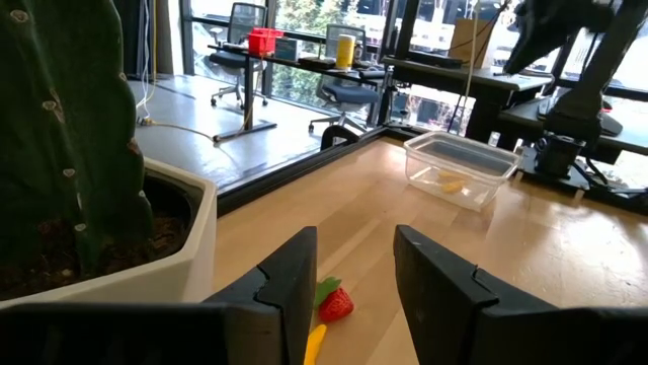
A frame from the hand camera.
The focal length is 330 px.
In the direction the gripper is pointing, how far off is the strawberry @ [336, 303], in millimeters? 142 millimeters
Horizontal and vertical move so the jaws point at the white pot @ [196, 246], in millimeters? 69 millimeters left / 21 millimeters down
Q: lateral offset of the strawberry @ [336, 303] from the end effector's fingertips. Give it in millimeters. 2 millimeters left
what's the forward distance to the white pot @ [196, 246] from the fingertips along the tool axis
Give it in millimeters. 32 millimeters
